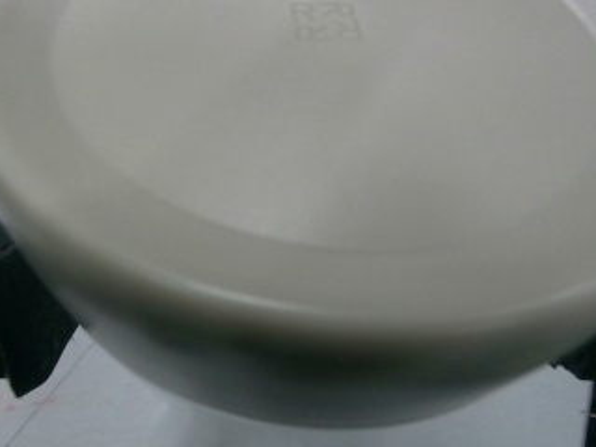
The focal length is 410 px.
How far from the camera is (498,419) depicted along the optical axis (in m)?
0.182

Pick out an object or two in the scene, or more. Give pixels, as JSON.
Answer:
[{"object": "bowl", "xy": [304, 203]}]

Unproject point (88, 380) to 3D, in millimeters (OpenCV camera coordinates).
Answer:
(-91, 69, 168)

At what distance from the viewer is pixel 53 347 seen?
0.254 ft

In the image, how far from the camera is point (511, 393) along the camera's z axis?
7.47 inches

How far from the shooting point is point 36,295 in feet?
0.237

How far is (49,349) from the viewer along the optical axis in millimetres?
76

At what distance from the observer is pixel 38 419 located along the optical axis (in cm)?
15.7

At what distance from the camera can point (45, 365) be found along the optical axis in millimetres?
75

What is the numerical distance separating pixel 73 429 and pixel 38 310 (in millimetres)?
116

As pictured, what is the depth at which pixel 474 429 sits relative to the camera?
17.9 cm

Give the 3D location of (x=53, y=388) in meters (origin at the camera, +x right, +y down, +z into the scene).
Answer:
(-0.106, 0.071, 0.164)
